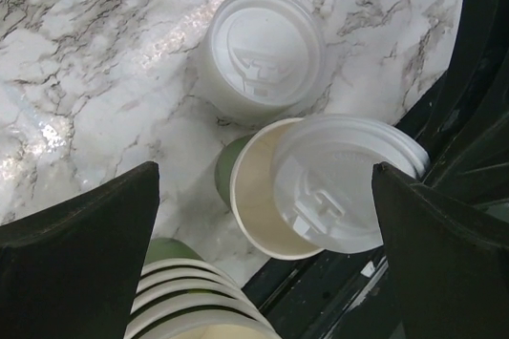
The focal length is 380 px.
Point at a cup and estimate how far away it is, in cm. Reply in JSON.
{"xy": [265, 171], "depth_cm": 23.3}
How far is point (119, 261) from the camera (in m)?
0.111
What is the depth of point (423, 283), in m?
0.097
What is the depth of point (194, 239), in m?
0.318
